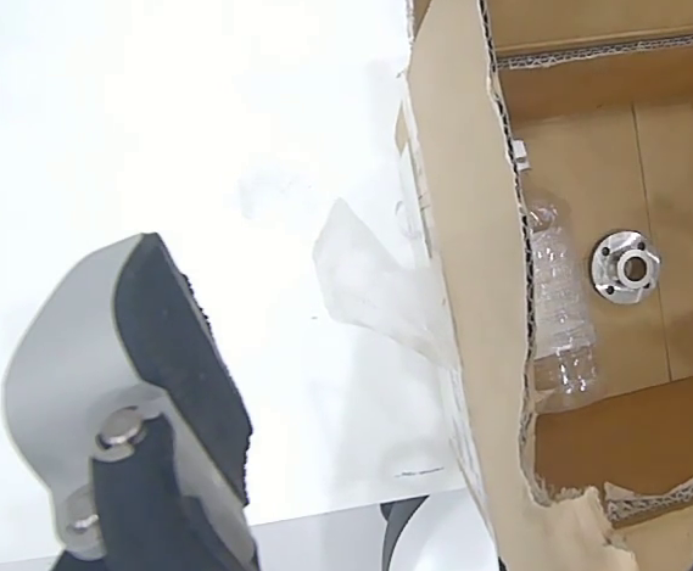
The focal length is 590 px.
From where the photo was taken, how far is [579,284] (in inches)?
15.78

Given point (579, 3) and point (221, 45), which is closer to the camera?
point (579, 3)

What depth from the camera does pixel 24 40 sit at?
0.417 metres

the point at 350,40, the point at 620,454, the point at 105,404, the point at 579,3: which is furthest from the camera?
the point at 350,40

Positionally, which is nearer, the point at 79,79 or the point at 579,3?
the point at 579,3

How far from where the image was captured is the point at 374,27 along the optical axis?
41.3 centimetres

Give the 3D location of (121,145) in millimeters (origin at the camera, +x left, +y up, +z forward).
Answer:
(150, 95, 422)

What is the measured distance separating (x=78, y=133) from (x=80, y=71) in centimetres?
4.2

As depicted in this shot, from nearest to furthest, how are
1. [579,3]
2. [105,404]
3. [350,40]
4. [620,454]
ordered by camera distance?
[105,404], [579,3], [620,454], [350,40]

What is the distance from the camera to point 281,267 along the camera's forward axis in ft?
1.399

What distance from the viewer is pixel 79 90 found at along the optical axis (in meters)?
0.420

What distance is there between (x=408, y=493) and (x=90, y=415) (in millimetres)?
378

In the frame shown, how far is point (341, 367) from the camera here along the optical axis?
431 millimetres

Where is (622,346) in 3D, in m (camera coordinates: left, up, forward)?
(-0.210, -0.048, 0.419)

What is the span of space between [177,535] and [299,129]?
14.53 inches

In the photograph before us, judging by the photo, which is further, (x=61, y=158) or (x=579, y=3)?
(x=61, y=158)

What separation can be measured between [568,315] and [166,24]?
0.340 metres

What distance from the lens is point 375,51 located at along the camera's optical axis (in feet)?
1.359

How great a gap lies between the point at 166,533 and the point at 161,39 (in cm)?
40.4

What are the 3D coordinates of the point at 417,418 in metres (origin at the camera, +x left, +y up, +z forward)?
(-0.052, -0.098, 0.433)

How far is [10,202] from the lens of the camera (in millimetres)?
426

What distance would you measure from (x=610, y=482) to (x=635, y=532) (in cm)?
3.2

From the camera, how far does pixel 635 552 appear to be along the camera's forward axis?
10.38 inches
